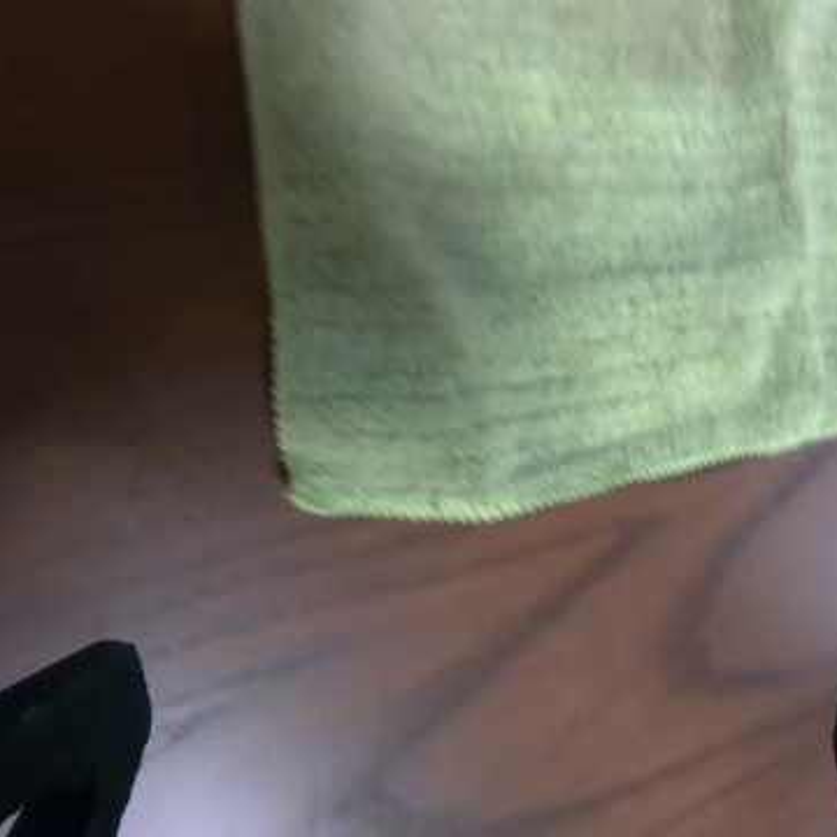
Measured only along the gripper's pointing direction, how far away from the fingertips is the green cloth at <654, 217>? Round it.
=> Around 13 cm forward.
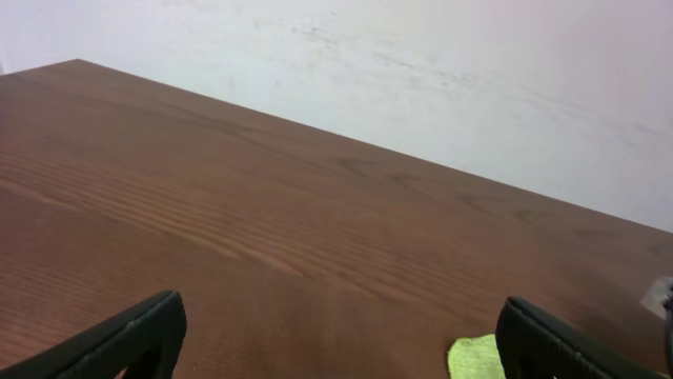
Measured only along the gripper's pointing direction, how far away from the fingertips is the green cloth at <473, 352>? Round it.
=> Around 13 cm forward.
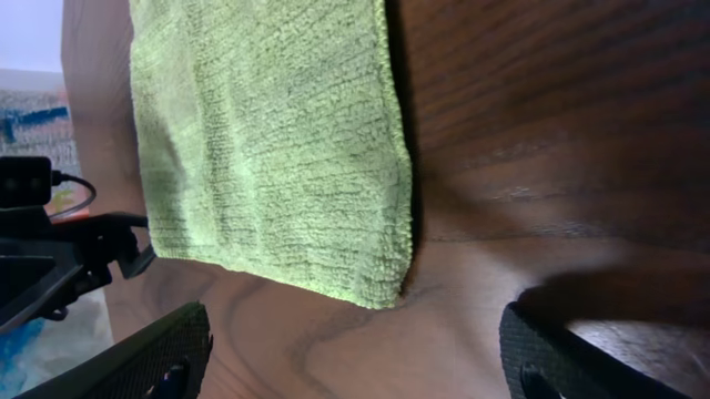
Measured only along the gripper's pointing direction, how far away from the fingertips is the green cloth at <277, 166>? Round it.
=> Around 8 cm forward.
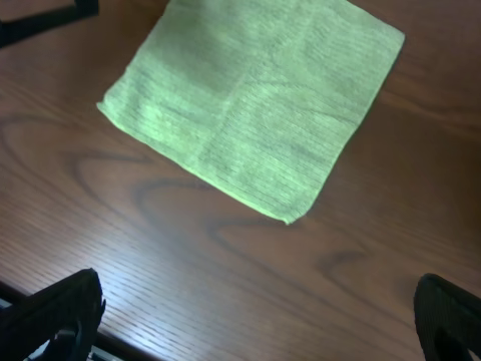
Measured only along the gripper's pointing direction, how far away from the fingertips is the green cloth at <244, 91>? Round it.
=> Around 34 cm forward.
